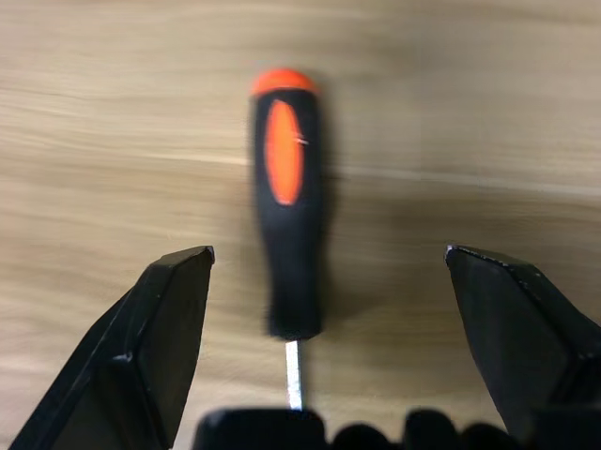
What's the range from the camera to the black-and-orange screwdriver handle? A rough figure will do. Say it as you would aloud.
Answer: Thirteen centimetres
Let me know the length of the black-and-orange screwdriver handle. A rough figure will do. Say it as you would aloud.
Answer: Nine centimetres
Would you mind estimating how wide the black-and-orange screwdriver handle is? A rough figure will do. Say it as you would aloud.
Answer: Two centimetres
